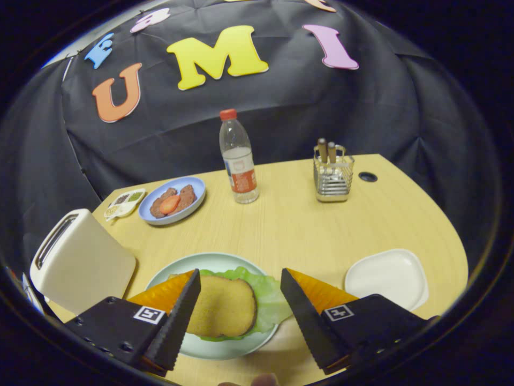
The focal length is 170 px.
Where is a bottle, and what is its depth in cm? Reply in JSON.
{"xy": [238, 158], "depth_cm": 34.5}
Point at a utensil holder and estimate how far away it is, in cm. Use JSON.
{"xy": [333, 179], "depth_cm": 32.8}
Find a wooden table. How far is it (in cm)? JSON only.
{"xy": [301, 225], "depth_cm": 31.4}
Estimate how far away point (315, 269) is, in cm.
22.3
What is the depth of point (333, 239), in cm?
26.5
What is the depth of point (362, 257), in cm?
21.4
